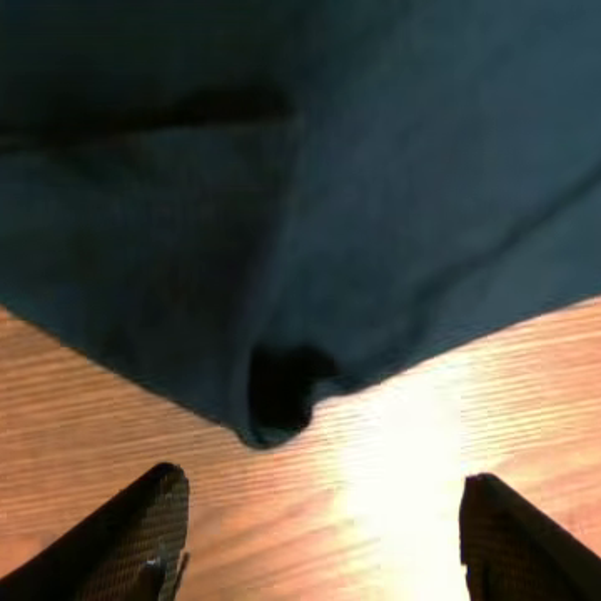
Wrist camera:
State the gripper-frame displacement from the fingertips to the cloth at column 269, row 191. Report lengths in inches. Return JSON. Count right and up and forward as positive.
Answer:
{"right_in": -0.6, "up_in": 1.4, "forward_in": 2.9}
